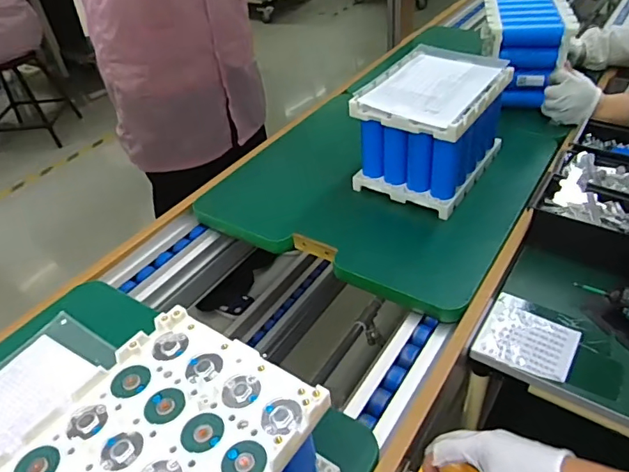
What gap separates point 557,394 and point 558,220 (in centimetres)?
26.1

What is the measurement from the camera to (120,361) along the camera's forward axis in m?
0.432

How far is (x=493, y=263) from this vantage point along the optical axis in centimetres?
71.5

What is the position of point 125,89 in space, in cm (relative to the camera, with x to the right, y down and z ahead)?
(-46.4, -36.1, 126.2)

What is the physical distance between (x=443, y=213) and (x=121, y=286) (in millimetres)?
517

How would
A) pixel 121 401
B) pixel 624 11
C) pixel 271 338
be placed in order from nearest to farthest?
pixel 121 401 → pixel 271 338 → pixel 624 11

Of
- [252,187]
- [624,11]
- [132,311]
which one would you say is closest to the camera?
[132,311]

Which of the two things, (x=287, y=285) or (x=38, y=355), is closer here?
(x=38, y=355)

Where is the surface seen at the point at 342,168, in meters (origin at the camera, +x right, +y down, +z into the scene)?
(0.052, -0.123, 0.907)

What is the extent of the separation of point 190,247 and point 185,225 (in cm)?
4.2

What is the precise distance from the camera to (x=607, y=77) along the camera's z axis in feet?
3.923

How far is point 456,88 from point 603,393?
1.584 ft

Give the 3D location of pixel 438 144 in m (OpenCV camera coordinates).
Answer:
(0.185, -0.136, 0.733)

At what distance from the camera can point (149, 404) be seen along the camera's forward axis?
1.318 ft

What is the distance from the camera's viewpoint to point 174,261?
0.837 meters

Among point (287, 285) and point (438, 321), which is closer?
point (438, 321)

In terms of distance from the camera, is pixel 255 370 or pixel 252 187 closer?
pixel 255 370

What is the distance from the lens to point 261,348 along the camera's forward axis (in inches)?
45.78

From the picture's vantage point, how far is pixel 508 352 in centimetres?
62.9

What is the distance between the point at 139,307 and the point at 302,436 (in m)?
0.419

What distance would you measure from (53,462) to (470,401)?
537mm

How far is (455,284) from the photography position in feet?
2.353

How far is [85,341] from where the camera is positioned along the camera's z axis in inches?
25.57
